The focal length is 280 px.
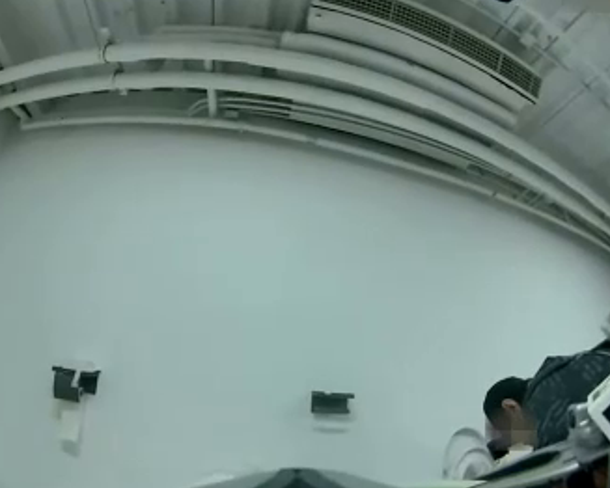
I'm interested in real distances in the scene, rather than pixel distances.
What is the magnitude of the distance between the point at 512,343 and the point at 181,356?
1942 millimetres

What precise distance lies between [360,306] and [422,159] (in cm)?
120.1

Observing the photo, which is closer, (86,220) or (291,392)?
(291,392)

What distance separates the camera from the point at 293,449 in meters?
0.979

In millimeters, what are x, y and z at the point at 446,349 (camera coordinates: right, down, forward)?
(789, 539, 1373)

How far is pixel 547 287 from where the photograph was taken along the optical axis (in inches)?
72.84

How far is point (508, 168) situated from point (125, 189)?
234.0 centimetres

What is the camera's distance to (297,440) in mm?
1003

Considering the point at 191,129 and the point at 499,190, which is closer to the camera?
the point at 191,129

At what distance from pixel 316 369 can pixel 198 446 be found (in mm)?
622

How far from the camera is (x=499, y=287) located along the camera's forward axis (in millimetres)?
1687

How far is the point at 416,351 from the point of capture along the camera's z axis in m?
1.328

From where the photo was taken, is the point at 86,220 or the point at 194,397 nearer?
the point at 194,397

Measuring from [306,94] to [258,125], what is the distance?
0.354 meters

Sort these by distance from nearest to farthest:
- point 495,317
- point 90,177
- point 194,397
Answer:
point 194,397
point 90,177
point 495,317

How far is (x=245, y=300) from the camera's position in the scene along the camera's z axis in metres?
1.259

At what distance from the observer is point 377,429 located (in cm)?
109.2

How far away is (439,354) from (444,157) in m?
1.365

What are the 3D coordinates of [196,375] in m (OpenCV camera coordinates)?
(-0.469, 0.538, 1.055)

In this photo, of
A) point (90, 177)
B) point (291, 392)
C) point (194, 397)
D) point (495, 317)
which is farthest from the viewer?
point (495, 317)

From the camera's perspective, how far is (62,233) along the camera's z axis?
123.0cm

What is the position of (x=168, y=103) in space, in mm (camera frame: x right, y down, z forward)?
(-838, -937, 1724)

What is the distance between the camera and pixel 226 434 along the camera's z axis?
957 mm
